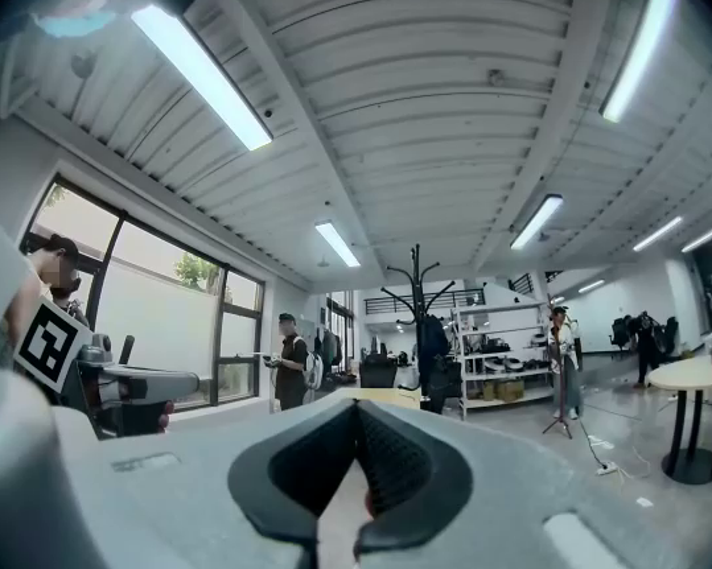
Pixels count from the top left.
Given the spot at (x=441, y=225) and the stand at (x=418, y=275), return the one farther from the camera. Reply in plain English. In this photo, of the spot at (x=441, y=225) and the stand at (x=418, y=275), the more distant one is the spot at (x=441, y=225).
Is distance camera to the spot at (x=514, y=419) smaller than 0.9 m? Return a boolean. false
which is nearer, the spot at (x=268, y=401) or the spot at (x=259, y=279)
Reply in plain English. In the comparison between the spot at (x=268, y=401) and the spot at (x=259, y=279), the closer to the camera is the spot at (x=268, y=401).
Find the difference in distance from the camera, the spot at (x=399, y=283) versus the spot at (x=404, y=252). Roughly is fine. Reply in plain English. From the camera, the spot at (x=399, y=283) is more distant than the spot at (x=404, y=252) by 0.9 m.
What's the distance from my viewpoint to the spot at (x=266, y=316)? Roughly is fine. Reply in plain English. The spot at (x=266, y=316) lies at roughly 3.5 m from the camera.
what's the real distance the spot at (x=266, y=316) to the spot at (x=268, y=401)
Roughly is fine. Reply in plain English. The estimated distance from the spot at (x=268, y=401) to the spot at (x=266, y=316) is 1.5 m.
